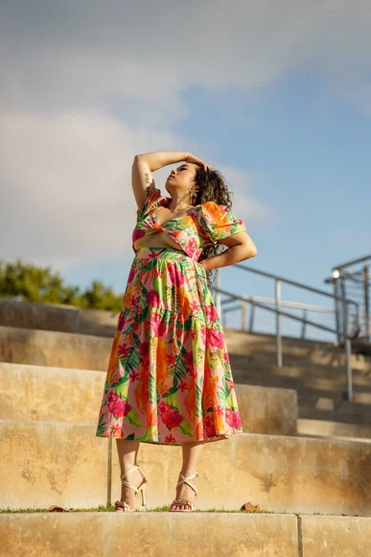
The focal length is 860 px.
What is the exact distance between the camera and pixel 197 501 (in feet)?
14.8

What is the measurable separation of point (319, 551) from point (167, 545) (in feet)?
2.59

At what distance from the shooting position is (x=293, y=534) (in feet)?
12.1

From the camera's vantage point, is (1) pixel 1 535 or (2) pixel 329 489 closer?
(1) pixel 1 535

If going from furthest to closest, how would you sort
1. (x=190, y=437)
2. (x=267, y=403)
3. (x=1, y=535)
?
(x=267, y=403) → (x=190, y=437) → (x=1, y=535)

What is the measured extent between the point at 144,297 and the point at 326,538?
132cm

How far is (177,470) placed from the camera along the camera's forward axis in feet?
14.8

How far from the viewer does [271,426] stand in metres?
5.75

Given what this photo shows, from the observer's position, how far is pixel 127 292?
394 cm

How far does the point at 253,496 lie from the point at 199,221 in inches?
65.6

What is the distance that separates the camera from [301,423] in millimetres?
6449

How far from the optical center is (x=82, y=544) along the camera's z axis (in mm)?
3148

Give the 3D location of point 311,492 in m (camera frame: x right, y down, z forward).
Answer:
(0.72, 1.22, 4.95)

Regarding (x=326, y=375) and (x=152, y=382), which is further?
(x=326, y=375)

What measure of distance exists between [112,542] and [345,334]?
237 inches

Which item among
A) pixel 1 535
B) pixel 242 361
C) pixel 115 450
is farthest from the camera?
pixel 242 361

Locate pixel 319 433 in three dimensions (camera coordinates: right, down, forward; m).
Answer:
(1.01, 1.16, 6.49)

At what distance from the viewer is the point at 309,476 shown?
496 cm

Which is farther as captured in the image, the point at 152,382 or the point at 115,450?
the point at 115,450

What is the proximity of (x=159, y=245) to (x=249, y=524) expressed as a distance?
1.29 metres

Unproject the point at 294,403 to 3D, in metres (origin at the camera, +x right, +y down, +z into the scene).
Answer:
(0.75, 0.85, 5.90)

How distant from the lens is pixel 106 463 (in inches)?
168

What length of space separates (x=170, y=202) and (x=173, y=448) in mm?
1306
